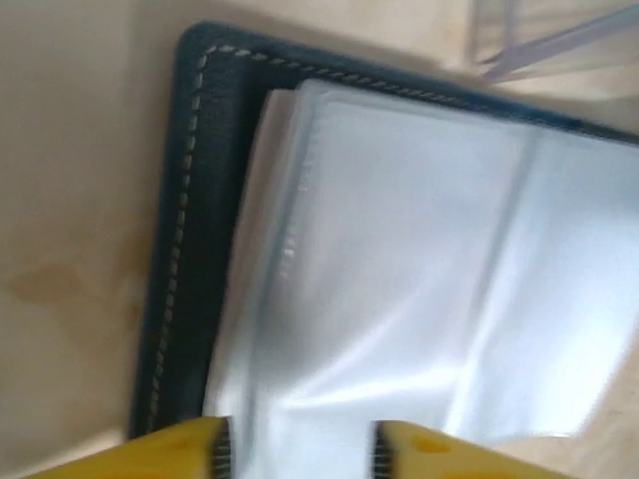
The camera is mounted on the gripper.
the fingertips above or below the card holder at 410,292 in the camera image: Below.
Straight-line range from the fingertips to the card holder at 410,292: 3.7 cm.
